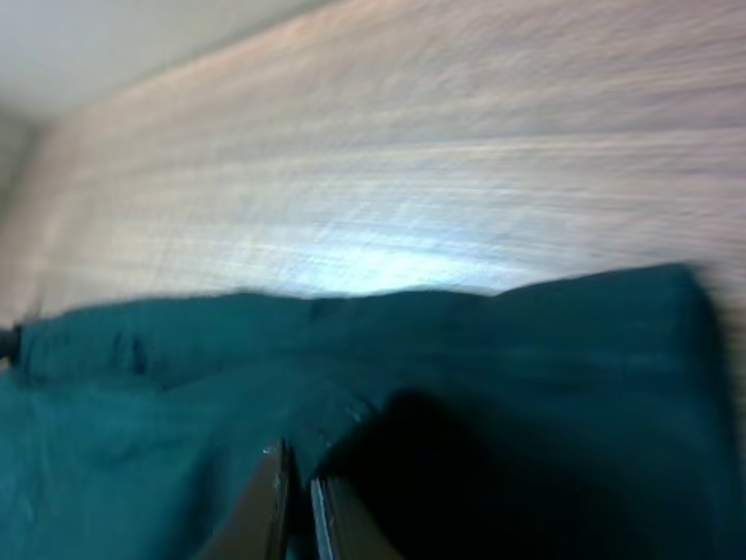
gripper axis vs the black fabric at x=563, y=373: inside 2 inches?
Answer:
No
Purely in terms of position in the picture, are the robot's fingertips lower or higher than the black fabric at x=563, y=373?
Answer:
Lower
